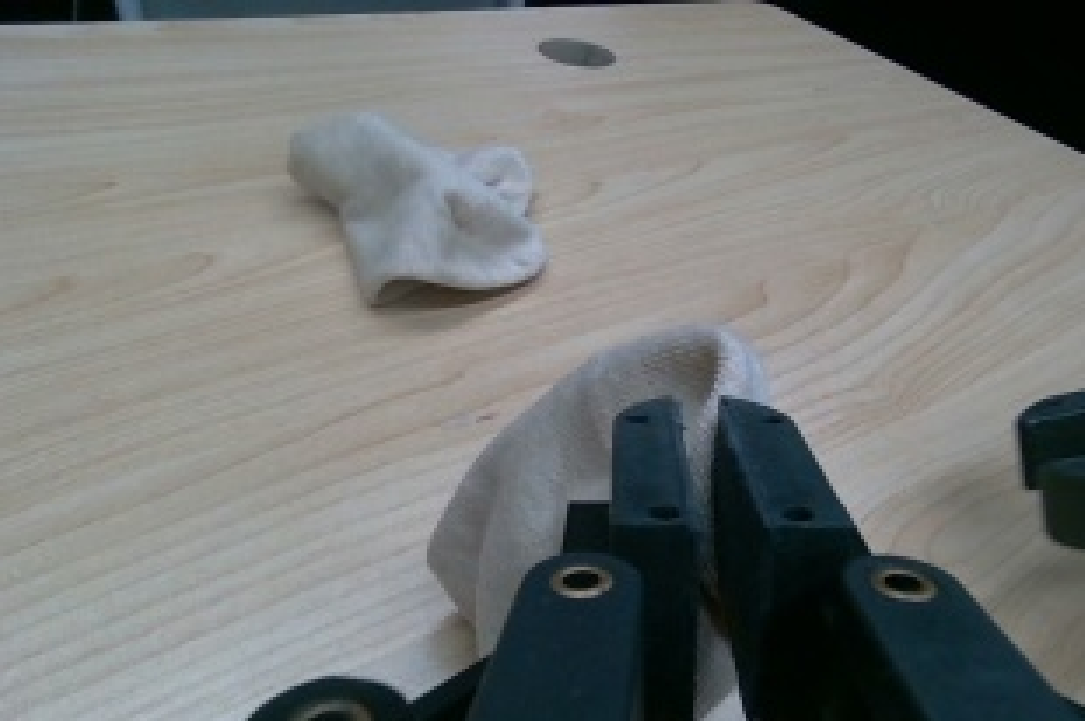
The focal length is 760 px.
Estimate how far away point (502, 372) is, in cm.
24.6
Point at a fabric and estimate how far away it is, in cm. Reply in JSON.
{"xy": [428, 201], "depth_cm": 25.2}
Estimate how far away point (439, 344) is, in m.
0.25
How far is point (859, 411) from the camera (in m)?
0.26
